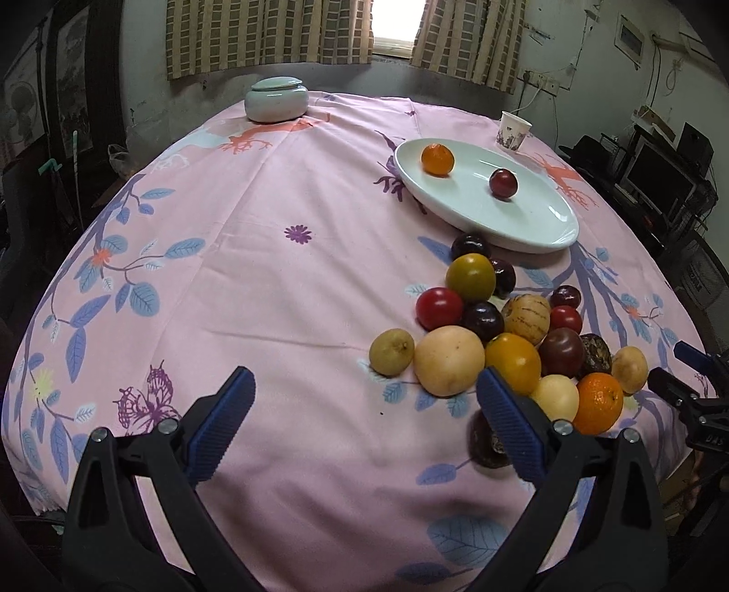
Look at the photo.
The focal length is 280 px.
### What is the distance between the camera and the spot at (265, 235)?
9.3 inches

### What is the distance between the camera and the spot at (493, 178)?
12.3 inches

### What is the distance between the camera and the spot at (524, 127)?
17.5 inches

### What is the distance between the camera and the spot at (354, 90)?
38.9 inches

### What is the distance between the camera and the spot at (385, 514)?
4.0 inches

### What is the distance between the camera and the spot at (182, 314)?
6.8 inches

